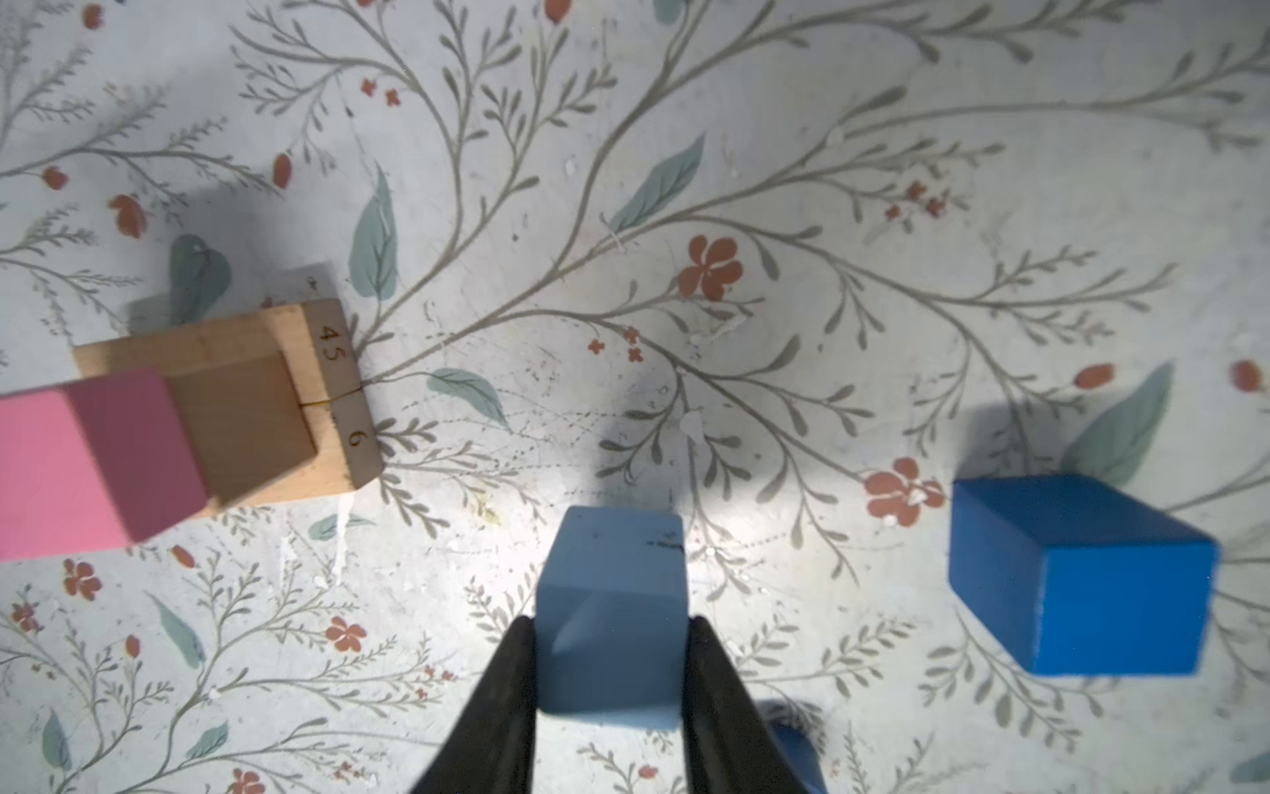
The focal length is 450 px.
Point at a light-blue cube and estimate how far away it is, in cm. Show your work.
Position in the image: (610, 621)
Opposite edges: (536, 610), (688, 622)
Size in the image = √((688 − 536)² + (622 − 610)²) = 152 px
Physical size ≈ 2.9 cm
Depth = focal length × physical size / size in the image = 450 × 2.9 / 152 = 8.6 cm
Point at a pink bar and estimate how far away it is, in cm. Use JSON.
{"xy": [99, 464], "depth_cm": 7.6}
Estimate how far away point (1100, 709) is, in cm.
12.4
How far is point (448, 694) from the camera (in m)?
0.153
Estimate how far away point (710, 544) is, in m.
0.129
